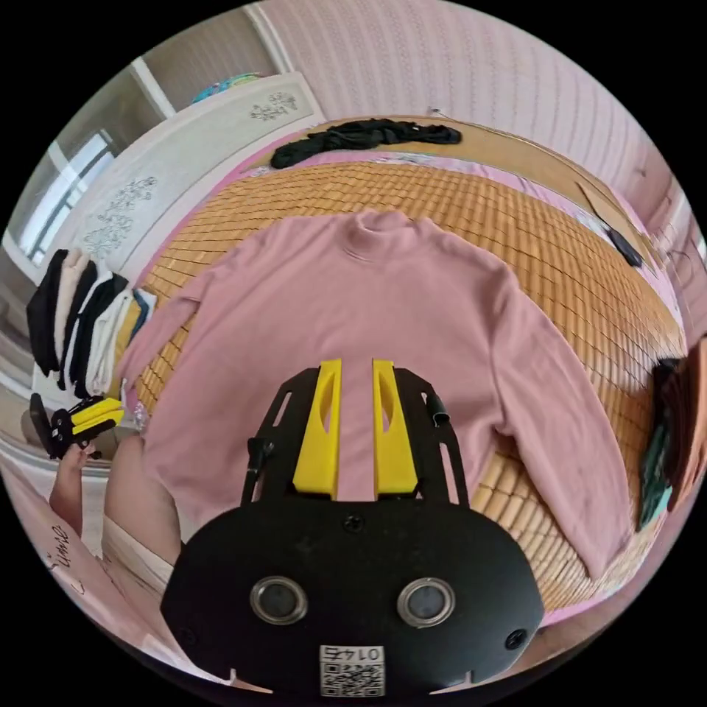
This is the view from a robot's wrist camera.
**Would the spot at pixel <390, 276> be farther from the viewpoint than the spot at pixel <413, 457>? Answer yes or no.**
yes

**does the spot at pixel <353, 435> sit closer to the lens than the spot at pixel <218, 384> does
Answer yes or no.**
yes

**Estimate the depth separation of the spot at pixel <295, 275> relative to the spot at pixel <315, 337>. Answer in meters. Just the number.**
0.044

**what is distance of the spot at pixel <499, 487> to the camera
Answer in meters. Just the number.**
0.165

**how far apart the spot at pixel <295, 275> and the spot at pixel <353, 435>
Answer in meters. Just the number.**
0.252

**What's the straight distance from the spot at pixel <315, 337> over to the spot at pixel <499, 487> in meters? Just the number.**
0.284

**Quick check: how far is the spot at pixel <218, 384> from the spot at pixel <413, 457> in meters? Just the number.**
0.286

